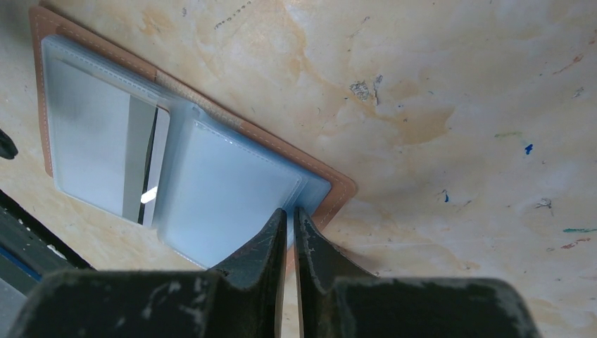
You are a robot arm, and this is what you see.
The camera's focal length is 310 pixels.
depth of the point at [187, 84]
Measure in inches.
5.2
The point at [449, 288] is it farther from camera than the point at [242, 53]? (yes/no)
No
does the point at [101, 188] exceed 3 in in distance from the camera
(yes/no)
Yes
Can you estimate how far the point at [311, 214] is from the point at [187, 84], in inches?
3.2
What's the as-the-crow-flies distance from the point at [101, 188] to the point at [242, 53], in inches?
4.5
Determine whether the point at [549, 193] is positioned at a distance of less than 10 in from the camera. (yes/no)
Yes
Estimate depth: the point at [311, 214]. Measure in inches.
5.8
